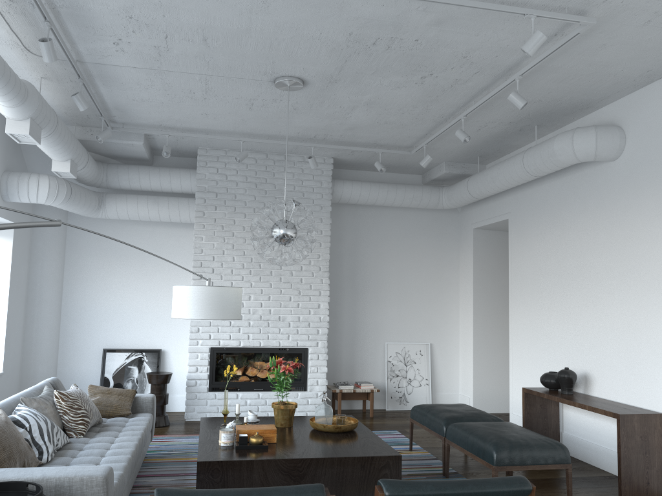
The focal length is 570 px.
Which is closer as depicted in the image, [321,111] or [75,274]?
[321,111]

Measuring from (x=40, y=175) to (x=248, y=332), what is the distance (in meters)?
2.81

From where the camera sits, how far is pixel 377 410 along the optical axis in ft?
24.8

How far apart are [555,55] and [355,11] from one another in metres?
1.59

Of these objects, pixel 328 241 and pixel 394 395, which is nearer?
pixel 328 241

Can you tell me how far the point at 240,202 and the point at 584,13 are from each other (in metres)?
4.37

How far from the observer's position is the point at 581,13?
11.8ft

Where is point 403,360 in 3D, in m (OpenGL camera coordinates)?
(0.97, -1.51, -7.73)

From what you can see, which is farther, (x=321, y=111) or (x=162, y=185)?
(x=162, y=185)

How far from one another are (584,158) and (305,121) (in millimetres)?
2654

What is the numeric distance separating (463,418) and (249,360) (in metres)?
2.88

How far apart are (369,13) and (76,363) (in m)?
5.50

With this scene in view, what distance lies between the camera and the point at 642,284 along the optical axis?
4642 mm

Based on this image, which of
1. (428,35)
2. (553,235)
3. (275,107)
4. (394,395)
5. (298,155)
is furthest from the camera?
(394,395)

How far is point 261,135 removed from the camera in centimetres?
636

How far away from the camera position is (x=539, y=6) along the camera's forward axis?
3508mm

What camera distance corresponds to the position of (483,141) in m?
6.39

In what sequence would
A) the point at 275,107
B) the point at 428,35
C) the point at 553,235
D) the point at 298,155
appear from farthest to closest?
1. the point at 298,155
2. the point at 553,235
3. the point at 275,107
4. the point at 428,35

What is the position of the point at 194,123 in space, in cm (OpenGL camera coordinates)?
(-142, 130, -598)

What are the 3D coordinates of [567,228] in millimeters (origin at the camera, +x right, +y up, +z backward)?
(2337, 188, -5654)

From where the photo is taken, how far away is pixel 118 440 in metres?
3.97

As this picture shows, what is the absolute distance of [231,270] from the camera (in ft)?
22.4

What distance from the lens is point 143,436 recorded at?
165 inches
